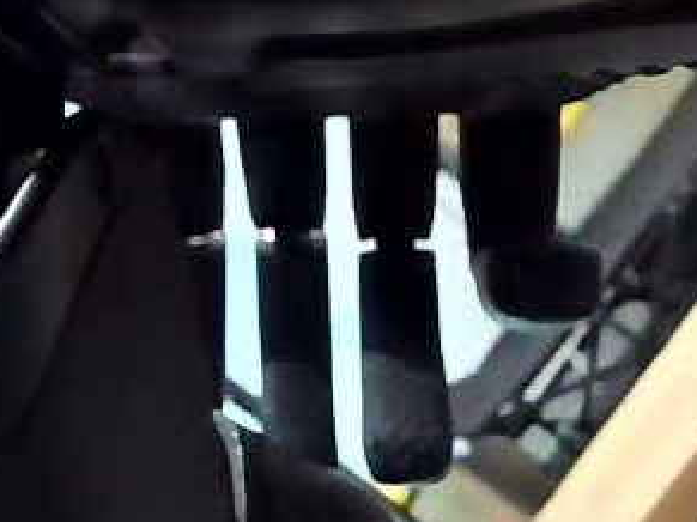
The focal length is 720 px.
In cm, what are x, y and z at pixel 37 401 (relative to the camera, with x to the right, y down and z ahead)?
(-2.4, 1.1, 5.3)

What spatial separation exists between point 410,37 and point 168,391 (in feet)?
0.132

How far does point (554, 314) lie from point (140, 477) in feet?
0.284

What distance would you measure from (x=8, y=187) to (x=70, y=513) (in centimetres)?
2.8

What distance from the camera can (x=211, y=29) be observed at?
6.0 centimetres

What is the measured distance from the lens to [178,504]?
2.74 inches

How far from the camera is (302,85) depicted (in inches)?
2.97

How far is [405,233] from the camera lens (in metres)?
0.137

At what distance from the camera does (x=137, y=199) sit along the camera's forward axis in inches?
2.72

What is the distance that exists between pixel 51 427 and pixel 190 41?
1.35 inches

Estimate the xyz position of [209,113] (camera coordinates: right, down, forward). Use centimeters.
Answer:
(-1.7, -1.8, 8.4)

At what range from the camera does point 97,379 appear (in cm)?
6.0

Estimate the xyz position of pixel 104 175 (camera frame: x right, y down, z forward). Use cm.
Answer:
(-2.3, -0.8, 6.5)

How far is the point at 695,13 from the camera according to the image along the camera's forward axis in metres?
0.065

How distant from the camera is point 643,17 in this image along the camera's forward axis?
0.064 metres

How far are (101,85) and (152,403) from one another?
3.3 centimetres

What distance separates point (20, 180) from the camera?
63 millimetres
